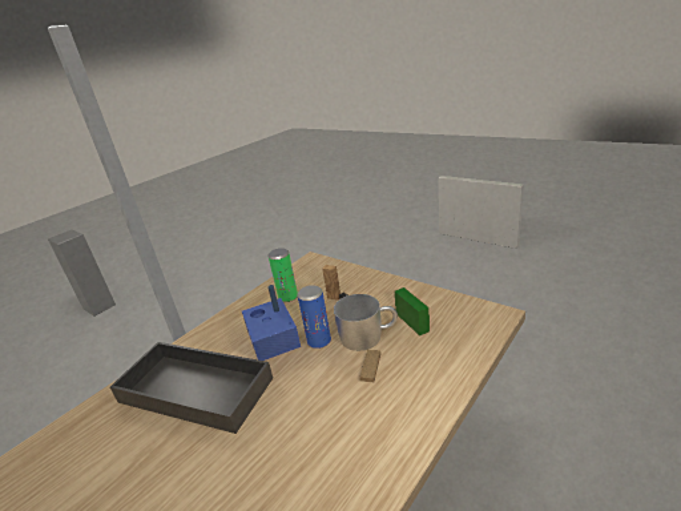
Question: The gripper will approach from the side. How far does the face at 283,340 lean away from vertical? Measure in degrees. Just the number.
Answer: 1

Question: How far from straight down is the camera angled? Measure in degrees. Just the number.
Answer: 62

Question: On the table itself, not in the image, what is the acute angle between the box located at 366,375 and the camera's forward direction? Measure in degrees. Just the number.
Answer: 18

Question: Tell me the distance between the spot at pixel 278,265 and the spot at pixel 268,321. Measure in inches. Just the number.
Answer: 6

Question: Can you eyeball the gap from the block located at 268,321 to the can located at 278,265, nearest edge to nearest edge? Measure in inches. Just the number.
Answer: 2

